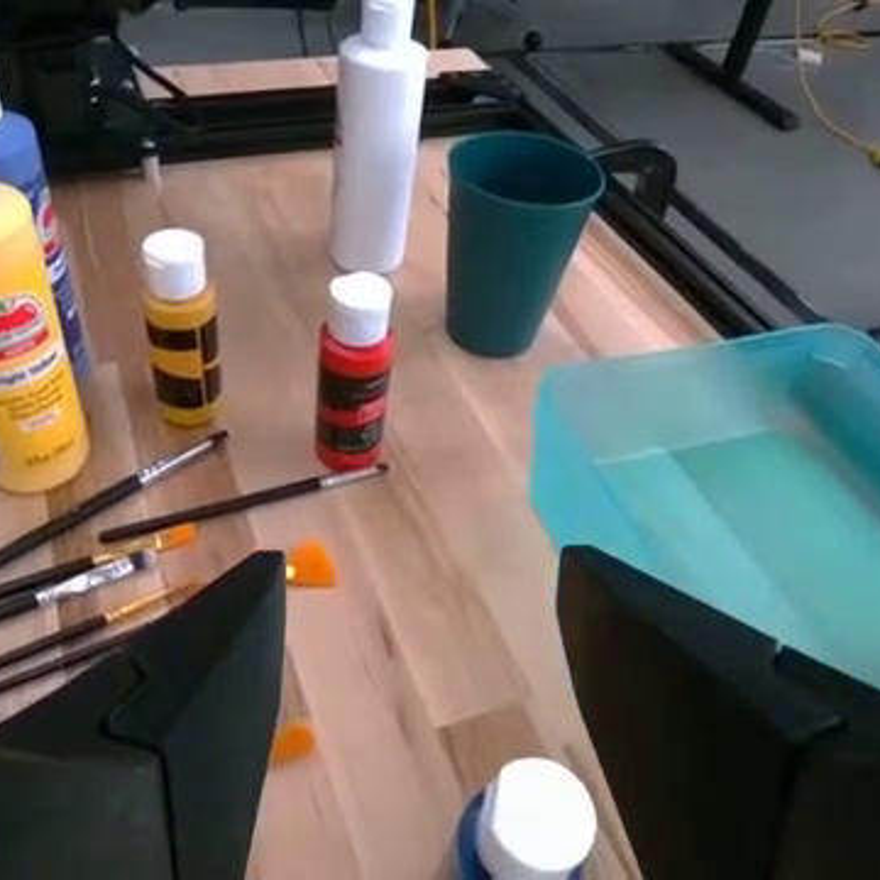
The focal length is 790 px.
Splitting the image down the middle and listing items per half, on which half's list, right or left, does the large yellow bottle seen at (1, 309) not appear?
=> Right
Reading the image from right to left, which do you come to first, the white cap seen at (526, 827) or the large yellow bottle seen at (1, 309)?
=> The white cap
